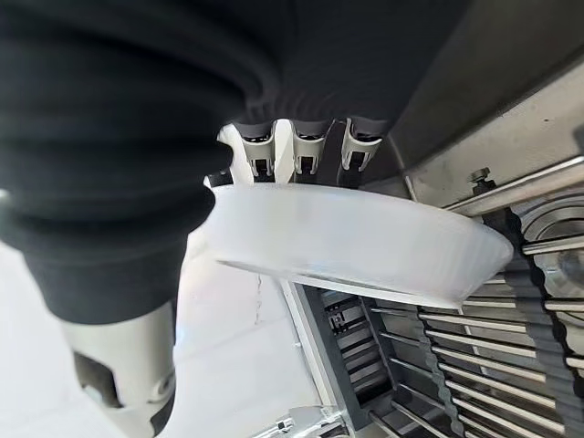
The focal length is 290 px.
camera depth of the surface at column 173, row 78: 4.5 centimetres.
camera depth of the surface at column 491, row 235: 14.5 centimetres.
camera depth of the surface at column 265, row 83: 6.5 centimetres.
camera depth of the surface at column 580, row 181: 10.7 centimetres.
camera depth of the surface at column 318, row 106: 8.4 centimetres.
